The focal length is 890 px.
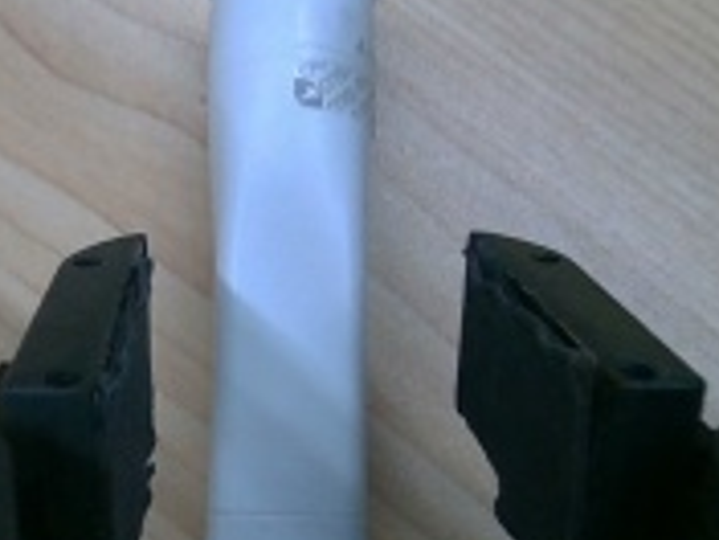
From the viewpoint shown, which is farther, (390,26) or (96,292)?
(390,26)

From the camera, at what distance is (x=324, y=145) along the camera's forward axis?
115 mm

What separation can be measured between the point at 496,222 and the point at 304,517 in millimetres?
57

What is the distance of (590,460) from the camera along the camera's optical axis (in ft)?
0.25

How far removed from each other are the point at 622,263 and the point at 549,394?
66 mm

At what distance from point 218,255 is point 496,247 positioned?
3.7 cm

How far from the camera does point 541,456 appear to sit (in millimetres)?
83

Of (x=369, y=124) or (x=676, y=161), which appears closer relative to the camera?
(x=369, y=124)

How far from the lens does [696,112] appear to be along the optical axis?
0.15 metres

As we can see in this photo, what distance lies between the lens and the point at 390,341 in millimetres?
134

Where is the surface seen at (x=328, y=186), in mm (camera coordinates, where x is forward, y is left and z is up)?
(115, 4, 11)

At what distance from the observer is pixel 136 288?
0.315 ft

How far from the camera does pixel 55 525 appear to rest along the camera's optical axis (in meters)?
0.07

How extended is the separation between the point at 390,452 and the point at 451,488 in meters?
0.01

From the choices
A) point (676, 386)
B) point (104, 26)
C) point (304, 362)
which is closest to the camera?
point (676, 386)

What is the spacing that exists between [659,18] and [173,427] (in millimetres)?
102

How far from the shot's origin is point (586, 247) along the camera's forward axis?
142mm

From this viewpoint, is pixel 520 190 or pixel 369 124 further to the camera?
pixel 520 190

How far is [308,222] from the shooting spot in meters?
0.11

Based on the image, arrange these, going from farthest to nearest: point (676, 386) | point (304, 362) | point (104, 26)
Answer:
point (104, 26), point (304, 362), point (676, 386)

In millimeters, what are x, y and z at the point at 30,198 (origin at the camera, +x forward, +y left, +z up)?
(131, 51, 11)

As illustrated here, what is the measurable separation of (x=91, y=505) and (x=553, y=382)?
0.134 ft

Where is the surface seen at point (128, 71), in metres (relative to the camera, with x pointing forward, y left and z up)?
(0.137, 0.037, 0.032)
